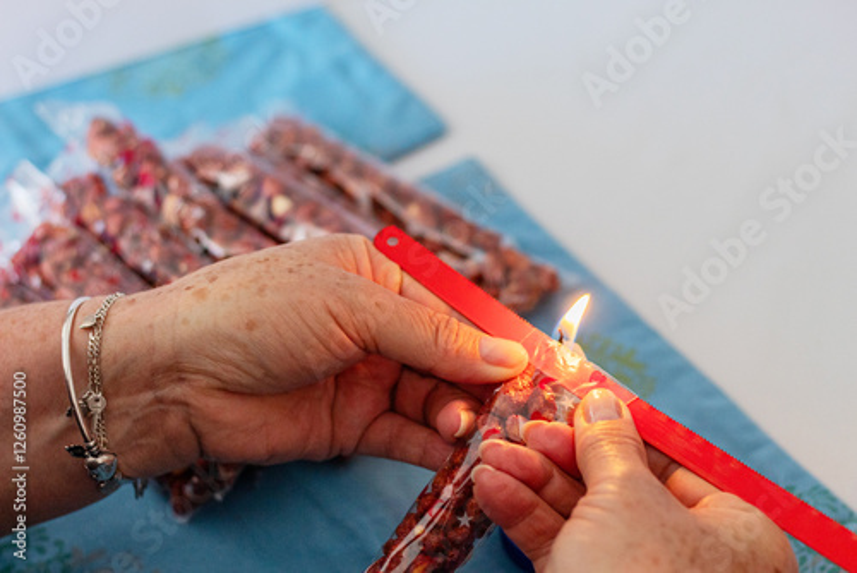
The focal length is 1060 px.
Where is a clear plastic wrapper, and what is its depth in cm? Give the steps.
Location: (405, 210)
Endpoints: (261, 131), (549, 292)
Span in the image = sqrt((549 - 261)^2 + (292 - 131)^2) = 330 px
Real span ≈ 15.0 cm
Distance = focal length * real span / span in the image = 1060 * 15.0 / 330 = 48.2 cm
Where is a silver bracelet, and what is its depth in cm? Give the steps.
Location: (93, 402)
Endpoints: (79, 299), (105, 493)
Span in the image = sqrt((105 - 79)^2 + (493 - 299)^2) = 196 px
Real span ≈ 6.7 cm
Distance = focal length * real span / span in the image = 1060 * 6.7 / 196 = 36.2 cm
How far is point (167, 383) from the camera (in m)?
0.365
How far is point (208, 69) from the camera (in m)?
0.584
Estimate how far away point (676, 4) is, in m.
0.592
